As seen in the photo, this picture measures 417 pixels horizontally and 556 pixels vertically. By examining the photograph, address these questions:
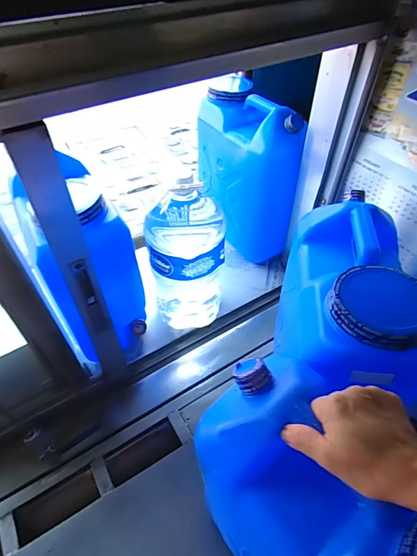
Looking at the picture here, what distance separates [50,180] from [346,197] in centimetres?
46.9

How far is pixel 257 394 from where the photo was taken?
1.212 ft

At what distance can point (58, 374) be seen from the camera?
740 mm

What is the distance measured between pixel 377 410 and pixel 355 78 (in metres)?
0.560

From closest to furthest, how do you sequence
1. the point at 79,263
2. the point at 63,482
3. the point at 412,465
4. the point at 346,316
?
the point at 412,465 → the point at 346,316 → the point at 79,263 → the point at 63,482

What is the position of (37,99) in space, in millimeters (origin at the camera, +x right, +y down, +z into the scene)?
(-174, -182, 359)

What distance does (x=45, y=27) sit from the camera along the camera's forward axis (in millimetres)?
369

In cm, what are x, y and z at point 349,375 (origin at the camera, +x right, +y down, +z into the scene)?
(17.9, 12.4, 44.7)

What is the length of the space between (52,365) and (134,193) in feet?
5.440

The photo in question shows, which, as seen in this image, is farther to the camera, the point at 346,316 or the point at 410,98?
the point at 410,98

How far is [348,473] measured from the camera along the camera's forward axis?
0.898 feet

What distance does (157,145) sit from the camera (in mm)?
2700

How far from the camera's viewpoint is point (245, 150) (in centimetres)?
87.2

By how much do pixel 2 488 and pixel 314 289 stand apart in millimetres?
720

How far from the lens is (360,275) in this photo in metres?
0.453

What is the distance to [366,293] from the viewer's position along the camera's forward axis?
0.433m

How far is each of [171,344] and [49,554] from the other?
1.513 ft

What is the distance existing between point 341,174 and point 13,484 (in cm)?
92.2

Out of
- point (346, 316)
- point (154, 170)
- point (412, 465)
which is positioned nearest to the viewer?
point (412, 465)

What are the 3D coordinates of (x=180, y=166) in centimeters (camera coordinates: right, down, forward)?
(-19.7, -78.4, 247.9)

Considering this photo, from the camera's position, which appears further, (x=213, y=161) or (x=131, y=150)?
(x=131, y=150)

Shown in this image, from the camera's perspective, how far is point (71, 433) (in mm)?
730

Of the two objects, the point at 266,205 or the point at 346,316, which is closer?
the point at 346,316
